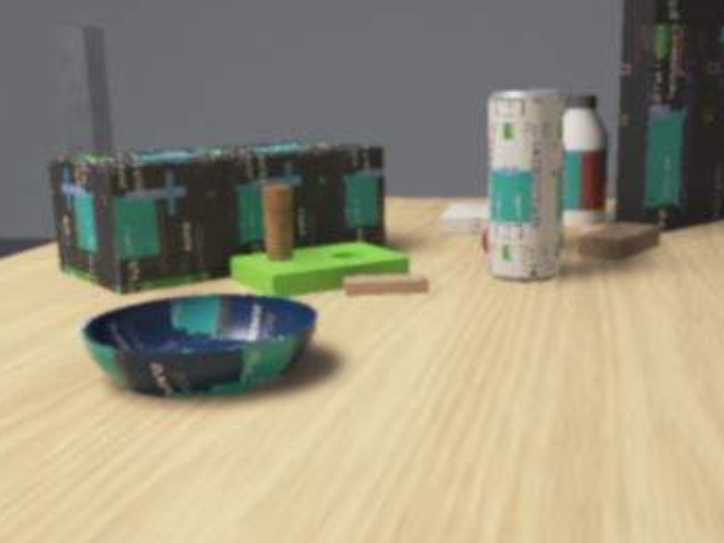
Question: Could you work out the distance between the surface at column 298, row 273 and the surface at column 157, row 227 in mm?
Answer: 109

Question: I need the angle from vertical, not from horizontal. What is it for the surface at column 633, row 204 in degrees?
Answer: 0

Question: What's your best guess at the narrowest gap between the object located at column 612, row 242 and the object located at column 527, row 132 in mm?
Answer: 67

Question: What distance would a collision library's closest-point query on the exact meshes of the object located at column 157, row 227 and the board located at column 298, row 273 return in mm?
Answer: 8

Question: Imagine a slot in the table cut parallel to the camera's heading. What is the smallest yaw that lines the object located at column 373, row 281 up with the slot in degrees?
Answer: 87

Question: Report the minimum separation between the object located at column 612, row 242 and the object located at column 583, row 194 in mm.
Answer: 92

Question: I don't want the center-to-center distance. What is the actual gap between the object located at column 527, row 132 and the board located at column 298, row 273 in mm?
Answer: 58

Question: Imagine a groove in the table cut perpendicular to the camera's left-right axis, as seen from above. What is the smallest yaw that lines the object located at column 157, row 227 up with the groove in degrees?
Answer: 53

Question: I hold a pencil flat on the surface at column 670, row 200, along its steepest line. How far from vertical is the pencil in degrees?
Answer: 0

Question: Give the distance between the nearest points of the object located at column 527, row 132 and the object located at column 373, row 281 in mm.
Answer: 55

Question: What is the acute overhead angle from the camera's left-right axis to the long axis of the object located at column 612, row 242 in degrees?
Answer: 51

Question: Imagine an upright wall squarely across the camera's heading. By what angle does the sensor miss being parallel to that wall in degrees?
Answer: 12

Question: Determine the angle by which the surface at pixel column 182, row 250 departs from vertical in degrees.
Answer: 0

